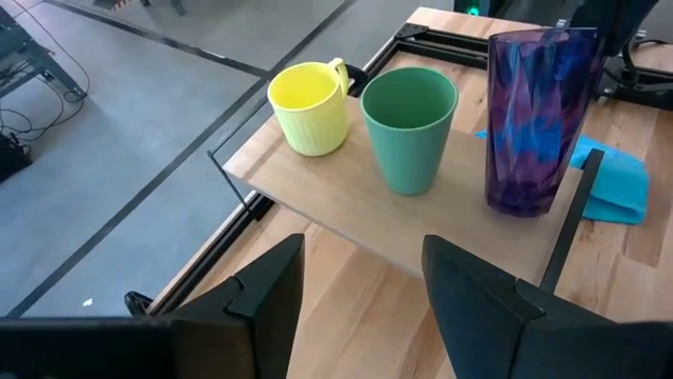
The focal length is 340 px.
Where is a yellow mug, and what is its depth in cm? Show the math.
Position in the image: (309, 87)
Endpoints: (305, 63), (317, 155)
Size in the image = √((317 − 305)² + (155 − 63)²) = 93 px
Actual size ≈ 11.4 cm
Distance from the camera = focal length × actual size / size in the image = 340 × 11.4 / 93 = 41.7 cm
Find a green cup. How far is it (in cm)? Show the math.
Position in the image: (410, 96)
Endpoints: (386, 182), (418, 68)
Size in the image = √((418 − 386)² + (182 − 68)²) = 118 px
Actual size ≈ 12.2 cm
Distance from the camera = focal length × actual size / size in the image = 340 × 12.2 / 118 = 35.2 cm
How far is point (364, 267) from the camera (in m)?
0.51
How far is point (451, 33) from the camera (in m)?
0.77
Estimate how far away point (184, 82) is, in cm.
248.5
